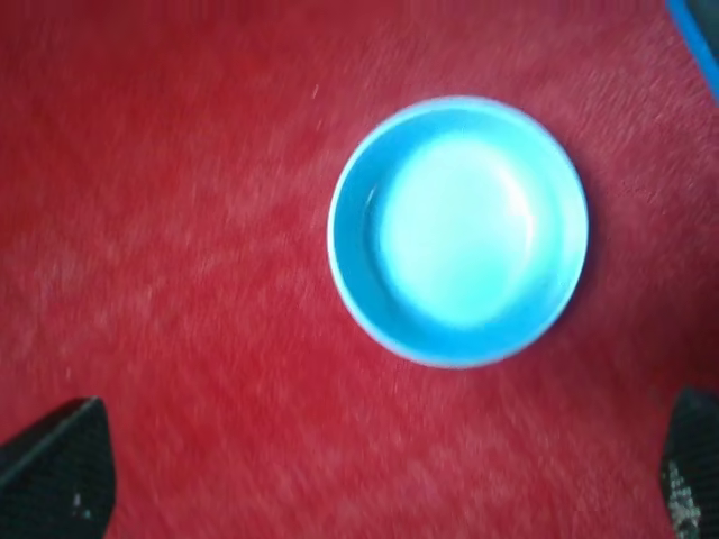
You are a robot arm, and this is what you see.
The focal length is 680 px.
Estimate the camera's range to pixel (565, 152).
The camera is separated from pixel (565, 152) by 14.0 inches.
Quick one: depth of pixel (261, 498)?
The estimated depth of pixel (261, 498) from the camera is 14.5 inches.
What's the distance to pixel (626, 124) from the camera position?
Judging by eye, pixel (626, 124) is 13.9 inches from the camera.
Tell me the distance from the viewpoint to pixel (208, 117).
The estimated depth of pixel (208, 117) from the camera is 14.3 inches.
